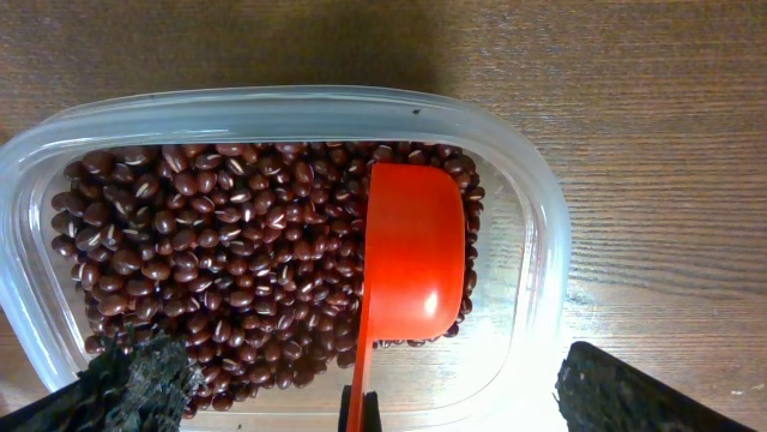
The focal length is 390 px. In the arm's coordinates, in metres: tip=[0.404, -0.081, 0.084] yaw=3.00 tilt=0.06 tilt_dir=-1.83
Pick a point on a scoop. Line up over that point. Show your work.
Scoop: at (414, 232)
Spot straight below the gripper: (379, 316)
Offset right in the picture ≈ 0.010 m
Offset up in the picture ≈ 0.023 m
Picture right, in the arm's axes = (cos(yaw), sin(yaw)) = (cos(3.00), sin(3.00)) = (-0.990, 0.141)
Picture up, in the arm's axes = (-sin(yaw), cos(yaw)) = (-0.141, -0.990)
Move = offset right × picture right + offset up × picture up = 0.010 × (-0.990, 0.141) + 0.023 × (-0.141, -0.990) = (-0.013, -0.021) m
Target = tip + move = (0.404, -0.081) + (-0.013, -0.021) = (0.391, -0.102) m
Length of the move = √((-0.013)² + (-0.021)²) = 0.025 m
Lined up before moving (within 0.02 m)? 0.025 ≥ 0.02, so no
